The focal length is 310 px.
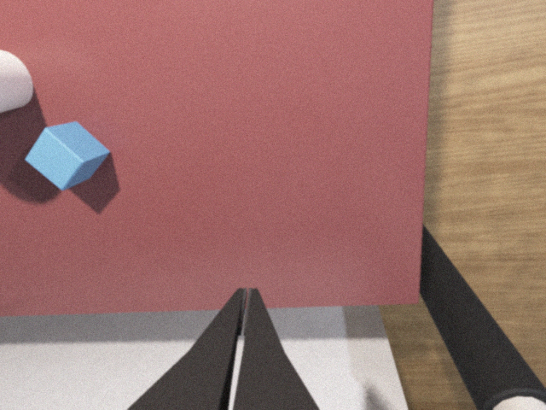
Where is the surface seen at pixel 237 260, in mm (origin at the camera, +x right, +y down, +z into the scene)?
(-44, 68, 383)

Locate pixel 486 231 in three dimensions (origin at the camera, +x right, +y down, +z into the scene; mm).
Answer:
(686, 84, 994)

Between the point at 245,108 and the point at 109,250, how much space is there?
0.842 feet

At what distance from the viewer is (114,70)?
1.020 feet

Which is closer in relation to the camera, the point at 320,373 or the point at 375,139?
the point at 375,139

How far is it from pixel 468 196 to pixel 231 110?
916 mm

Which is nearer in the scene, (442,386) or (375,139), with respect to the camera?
(375,139)

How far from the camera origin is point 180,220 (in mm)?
370

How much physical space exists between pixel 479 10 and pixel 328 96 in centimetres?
76.5

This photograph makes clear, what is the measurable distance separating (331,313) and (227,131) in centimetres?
60.0

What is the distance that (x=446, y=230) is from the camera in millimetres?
1008

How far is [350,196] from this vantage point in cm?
33.4

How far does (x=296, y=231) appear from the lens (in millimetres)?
358

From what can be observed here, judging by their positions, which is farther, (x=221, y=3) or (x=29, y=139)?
(x=29, y=139)

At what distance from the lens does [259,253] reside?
0.375 metres

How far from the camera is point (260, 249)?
14.70 inches

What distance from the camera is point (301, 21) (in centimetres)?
27.6

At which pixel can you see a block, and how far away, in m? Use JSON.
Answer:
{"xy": [66, 155], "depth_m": 0.303}
